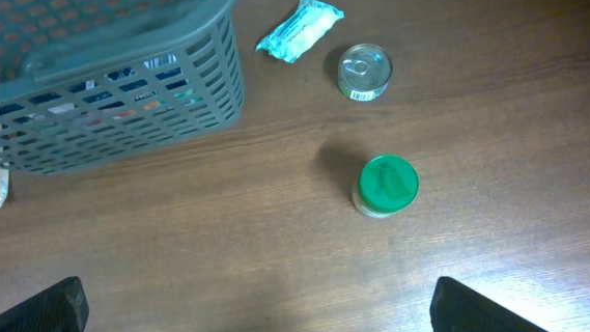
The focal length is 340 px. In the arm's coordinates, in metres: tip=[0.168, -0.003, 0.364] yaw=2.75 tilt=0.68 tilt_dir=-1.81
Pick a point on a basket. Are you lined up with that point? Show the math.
Basket: pixel (87, 74)
Spot straight below the gripper: (296, 264)
Offset right in the picture ≈ -0.142 m
Offset up in the picture ≈ 0.139 m
Picture right, in the arm's axes = (cos(yaw), sin(yaw)) = (cos(2.75), sin(2.75)) = (-0.924, 0.382)
Picture up, in the arm's axes = (-sin(yaw), cos(yaw)) = (-0.382, -0.924)
Move = offset right × picture right + offset up × picture up = -0.142 × (-0.924, 0.382) + 0.139 × (-0.382, -0.924) = (0.078, -0.183) m
New position = tip + move = (0.168, -0.003) + (0.078, -0.183) = (0.246, -0.186) m
Distance to move = √(0.078² + (-0.183)²) = 0.199 m
Lined up (within 0.02 m)? 0.199 ≥ 0.02, so no
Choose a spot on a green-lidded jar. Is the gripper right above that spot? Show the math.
Green-lidded jar: pixel (386, 186)
Spot straight below the gripper: (296, 264)
Offset right in the picture ≈ 0.106 m
Offset up in the picture ≈ 0.088 m
Picture right, in the arm's axes = (cos(yaw), sin(yaw)) = (cos(2.75), sin(2.75)) = (-0.924, 0.382)
Picture up, in the arm's axes = (-sin(yaw), cos(yaw)) = (-0.382, -0.924)
Move = offset right × picture right + offset up × picture up = 0.106 × (-0.924, 0.382) + 0.088 × (-0.382, -0.924) = (-0.132, -0.041) m
New position = tip + move = (0.168, -0.003) + (-0.132, -0.041) = (0.036, -0.044) m
Distance to move = √((-0.132)² + (-0.041)²) = 0.138 m
Lined up (within 0.02 m)? 0.138 ≥ 0.02, so no
